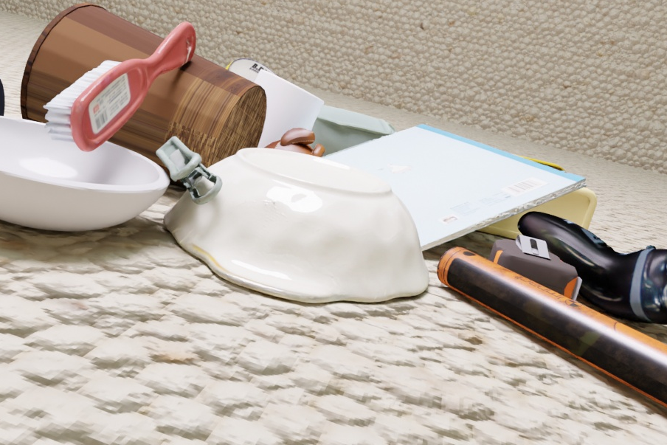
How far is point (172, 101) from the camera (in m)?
0.513
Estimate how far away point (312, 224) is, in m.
0.445
